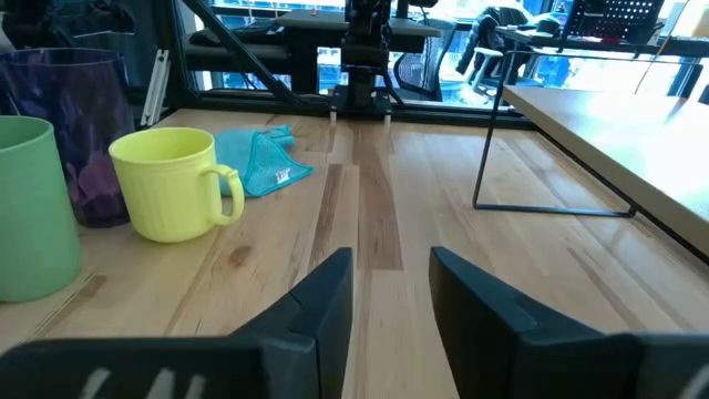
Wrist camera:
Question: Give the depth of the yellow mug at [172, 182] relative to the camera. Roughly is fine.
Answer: 31 cm

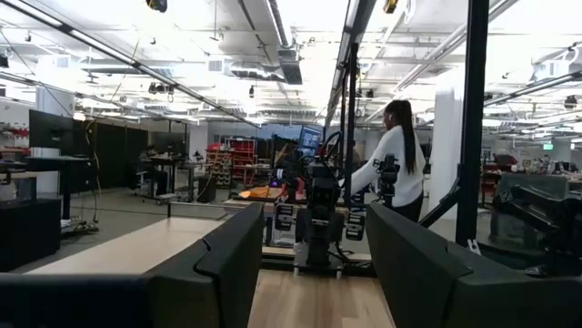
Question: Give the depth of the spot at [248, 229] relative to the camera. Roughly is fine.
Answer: 8 cm

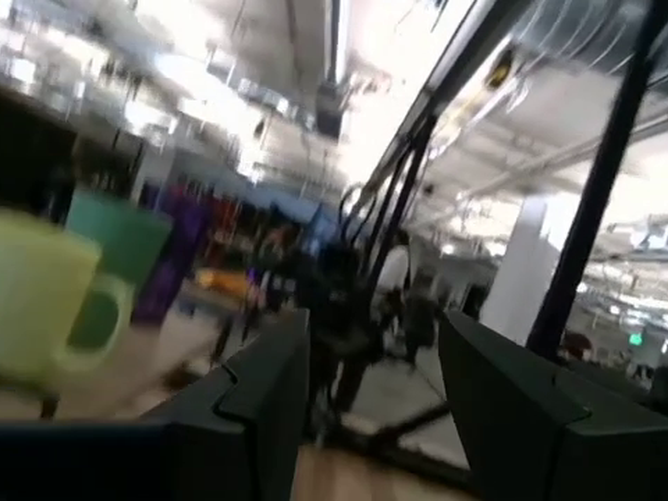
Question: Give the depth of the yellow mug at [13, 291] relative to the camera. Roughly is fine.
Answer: 26 cm

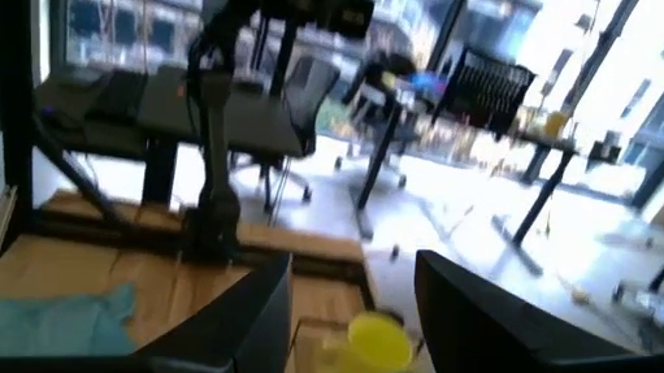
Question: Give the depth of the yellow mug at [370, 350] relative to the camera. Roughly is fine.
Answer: 56 cm

